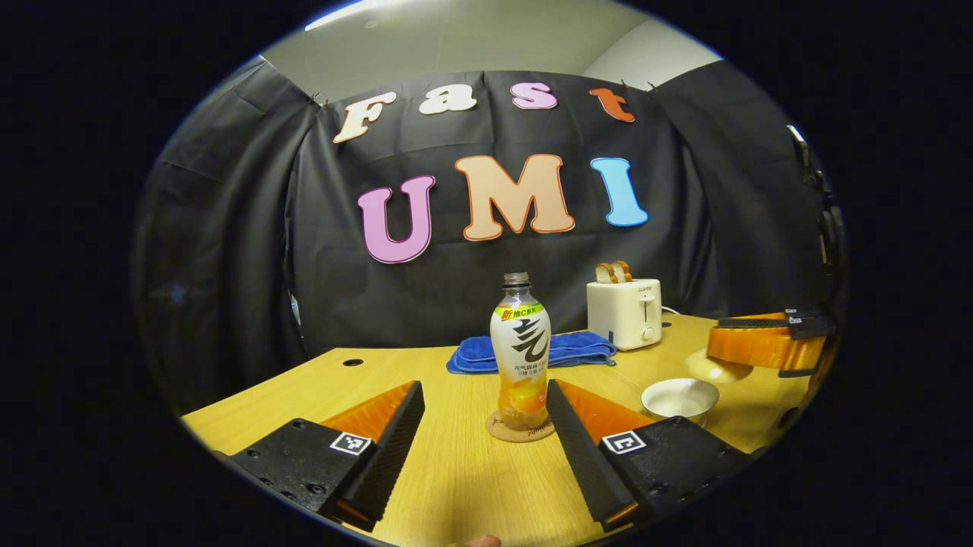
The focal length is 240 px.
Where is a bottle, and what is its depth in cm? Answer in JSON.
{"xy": [518, 320], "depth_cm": 20.7}
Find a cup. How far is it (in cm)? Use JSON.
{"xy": [667, 392], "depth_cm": 17.3}
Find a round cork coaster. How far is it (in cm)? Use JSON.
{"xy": [498, 430], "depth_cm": 22.6}
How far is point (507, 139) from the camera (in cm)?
71.5
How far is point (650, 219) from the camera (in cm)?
68.9
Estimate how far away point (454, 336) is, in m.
0.703
